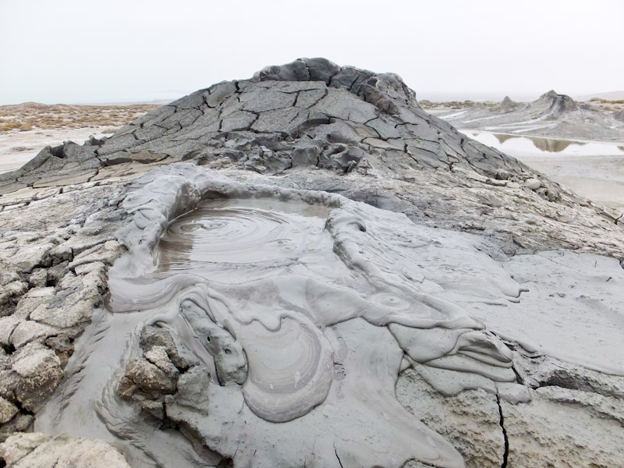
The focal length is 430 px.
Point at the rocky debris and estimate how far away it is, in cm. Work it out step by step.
Location: (153, 372)
Endpoints: (143, 410), (164, 329)
Size in the image = sqrt((164 - 143)**2 + (410 - 329)**2) = 84 px
Physical size ~ 20.0 cm
Depth = focal length * physical size / size in the image = 430 * 20.0 / 84 = 102.4 cm
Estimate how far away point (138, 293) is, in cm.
130.6
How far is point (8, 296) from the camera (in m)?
1.262
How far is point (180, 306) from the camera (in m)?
1.241
